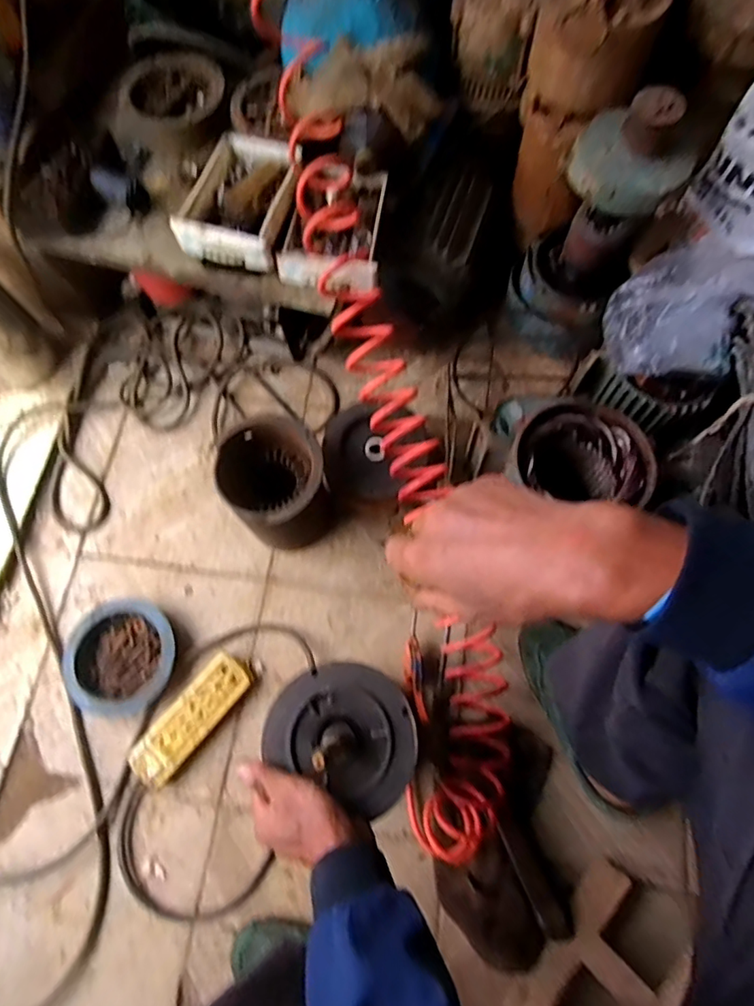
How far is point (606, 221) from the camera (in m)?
0.647
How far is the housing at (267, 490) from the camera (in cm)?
75.8
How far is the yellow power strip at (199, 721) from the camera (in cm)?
73.6
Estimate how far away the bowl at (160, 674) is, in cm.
76.0
